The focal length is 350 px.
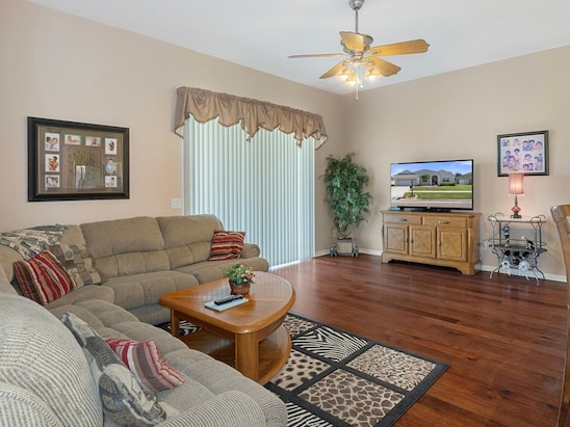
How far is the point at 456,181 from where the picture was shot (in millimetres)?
5310

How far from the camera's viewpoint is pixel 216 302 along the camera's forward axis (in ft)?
7.92

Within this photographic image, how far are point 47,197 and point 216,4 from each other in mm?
2548

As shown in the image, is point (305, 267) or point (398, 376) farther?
point (305, 267)

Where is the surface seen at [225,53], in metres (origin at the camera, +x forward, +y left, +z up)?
(4.63, 0.80, 2.14)

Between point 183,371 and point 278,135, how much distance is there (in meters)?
4.60

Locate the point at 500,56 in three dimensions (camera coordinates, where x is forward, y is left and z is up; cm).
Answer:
(489, -304, 221)

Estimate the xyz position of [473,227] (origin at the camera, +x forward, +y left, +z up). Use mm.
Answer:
(5066, -2740, -196)

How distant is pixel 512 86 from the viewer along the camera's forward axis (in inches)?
195

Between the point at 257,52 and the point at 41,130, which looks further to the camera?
the point at 257,52

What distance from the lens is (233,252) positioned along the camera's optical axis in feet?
13.3

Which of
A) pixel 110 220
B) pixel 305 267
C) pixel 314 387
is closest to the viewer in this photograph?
pixel 314 387

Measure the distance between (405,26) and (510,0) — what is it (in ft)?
3.25

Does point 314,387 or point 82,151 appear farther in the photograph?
point 82,151

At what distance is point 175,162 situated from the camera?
4389mm

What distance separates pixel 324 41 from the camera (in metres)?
4.30

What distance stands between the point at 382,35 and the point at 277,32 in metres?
1.25

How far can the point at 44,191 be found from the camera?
3.42 meters

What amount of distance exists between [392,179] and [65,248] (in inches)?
193

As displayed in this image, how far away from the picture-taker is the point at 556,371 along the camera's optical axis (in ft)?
7.79

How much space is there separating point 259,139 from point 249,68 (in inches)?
41.0

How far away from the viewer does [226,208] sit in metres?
4.90

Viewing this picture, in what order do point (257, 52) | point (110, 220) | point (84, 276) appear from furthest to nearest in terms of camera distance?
point (257, 52)
point (110, 220)
point (84, 276)
